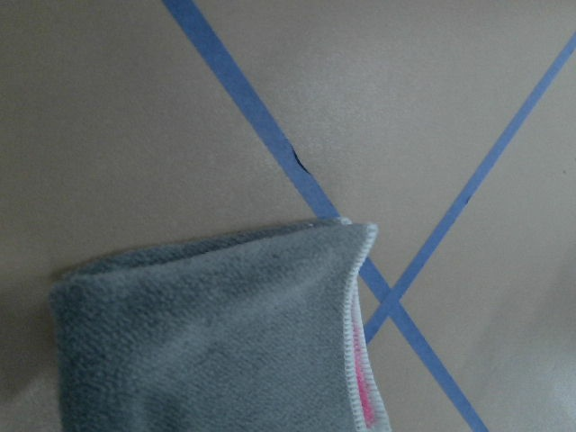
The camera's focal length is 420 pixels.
Relative to the camera, is the point at 378,199 farther off than the point at 306,68? Yes or no?
Answer:
Yes
what is distance of the point at 48,292 to the camera
Give it in millimeters. Roughly is fine.
Answer:
136 mm
Is the point at 424,163 farther from the camera than the point at 164,256? Yes or no?
Answer:
Yes
In this picture, how far from the camera is the point at 332,82? Give it in millimeters. Roughly is fine.
Answer:
189 mm
What's the distance to the point at 156,215 from the camera position? Give it in millimeters. Roughly is fine.
Answer:
152 mm
Tell me how far it is between the point at 164,256 and the point at 378,199. Give it in millimeters. Roughly is fine.
Answer:
112 mm
